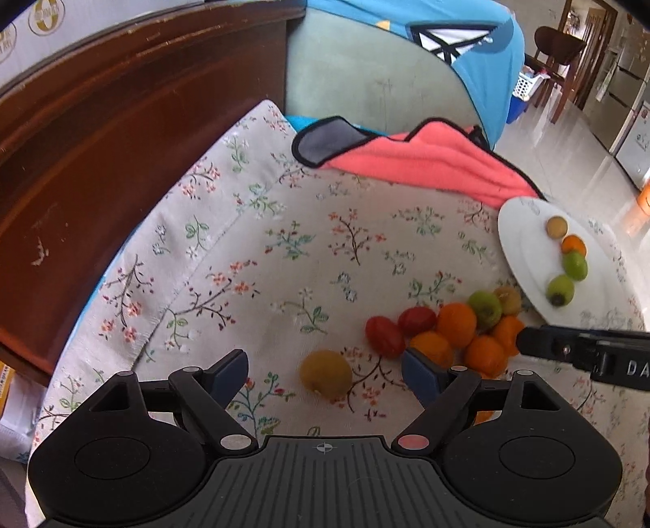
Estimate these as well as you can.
Measure the straight-line distance from the spot at (560, 430) to the spot at (92, 209). Give it in centimeters. Roughly is fine. Just the number.
=> 25
Tell me if the spot at (568, 358) is beyond 6 centimetres from the camera.
=> Yes
Find the distance between the spot at (247, 107) and the camera. Give it in centimeters. Roughly is fine. Just the number.
=> 30
closer to camera: the spot at (560, 430) or the spot at (228, 115)?
=> spot at (560, 430)
Distance of the spot at (228, 115) relative to the spot at (247, 107), in centimeters? Roughly is fine. Just the number.
=> 4
Quick one: depth of the spot at (158, 126), in centimeters? Roughly is fine. Just the number.
=> 18
What's the straight distance from the spot at (380, 60) over to the spot at (568, 358), in centimeters? Roughly is fine. Just the number.
=> 38
